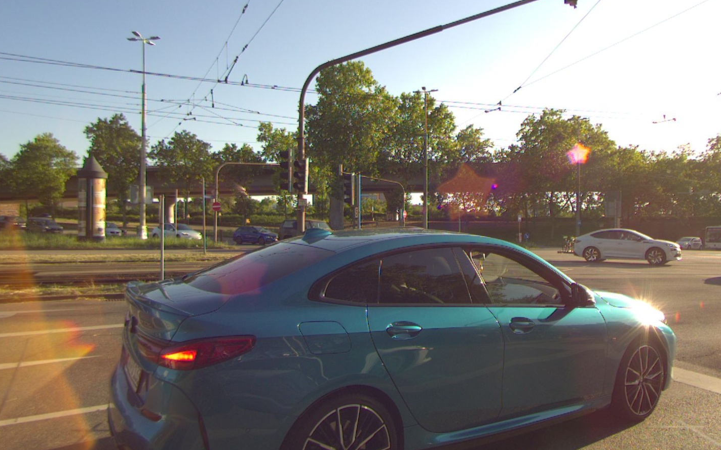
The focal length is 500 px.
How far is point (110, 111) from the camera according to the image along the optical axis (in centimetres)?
6937

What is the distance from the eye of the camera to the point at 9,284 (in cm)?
1166

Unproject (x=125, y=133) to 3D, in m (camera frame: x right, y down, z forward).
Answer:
(-32.48, -12.15, 70.58)

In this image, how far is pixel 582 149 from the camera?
76939 millimetres

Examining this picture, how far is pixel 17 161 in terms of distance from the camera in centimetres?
7479

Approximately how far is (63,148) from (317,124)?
1938 inches

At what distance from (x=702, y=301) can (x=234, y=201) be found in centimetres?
5533

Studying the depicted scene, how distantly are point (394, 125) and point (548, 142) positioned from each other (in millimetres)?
24839

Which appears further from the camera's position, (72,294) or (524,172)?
(524,172)

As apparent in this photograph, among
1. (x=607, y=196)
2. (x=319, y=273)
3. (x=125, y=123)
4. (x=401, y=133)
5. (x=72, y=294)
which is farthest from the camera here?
(x=125, y=123)

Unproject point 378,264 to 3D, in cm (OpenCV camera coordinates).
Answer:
(10, 21, 283)

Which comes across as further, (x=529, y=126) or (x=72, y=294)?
(x=529, y=126)

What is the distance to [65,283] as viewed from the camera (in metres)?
11.7

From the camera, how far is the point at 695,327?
7210mm

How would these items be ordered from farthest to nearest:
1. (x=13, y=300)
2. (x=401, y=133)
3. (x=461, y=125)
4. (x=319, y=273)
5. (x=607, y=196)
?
1. (x=461, y=125)
2. (x=607, y=196)
3. (x=401, y=133)
4. (x=13, y=300)
5. (x=319, y=273)

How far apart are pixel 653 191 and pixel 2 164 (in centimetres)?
9699

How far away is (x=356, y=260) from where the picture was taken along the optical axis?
280 centimetres

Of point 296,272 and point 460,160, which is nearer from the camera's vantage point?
point 296,272

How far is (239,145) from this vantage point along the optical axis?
192ft

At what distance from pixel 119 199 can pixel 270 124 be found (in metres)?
30.8

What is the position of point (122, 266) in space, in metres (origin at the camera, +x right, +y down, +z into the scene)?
(-7.54, 1.28, 16.19)

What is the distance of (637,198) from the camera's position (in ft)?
212

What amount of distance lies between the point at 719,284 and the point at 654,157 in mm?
67875
